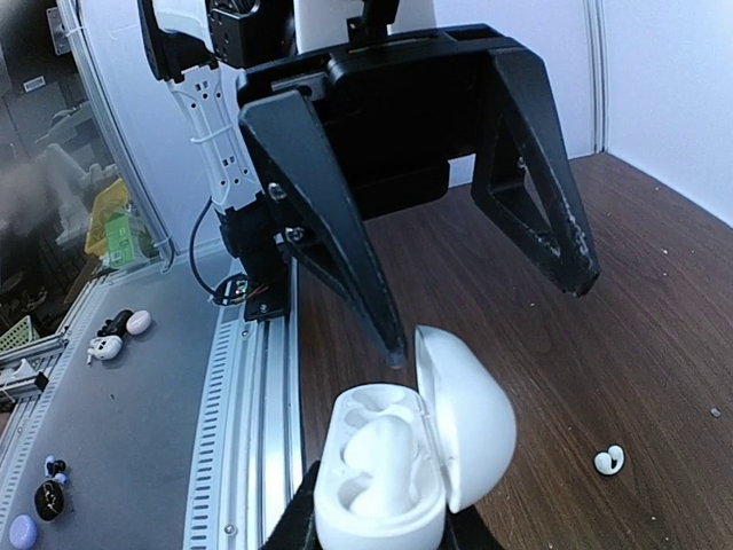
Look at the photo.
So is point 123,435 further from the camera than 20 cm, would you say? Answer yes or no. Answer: Yes
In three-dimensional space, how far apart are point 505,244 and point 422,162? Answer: ~43.9 cm
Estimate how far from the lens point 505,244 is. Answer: ~54.8 cm
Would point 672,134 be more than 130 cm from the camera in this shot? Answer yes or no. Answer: No
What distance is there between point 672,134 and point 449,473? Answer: ~79.5 cm
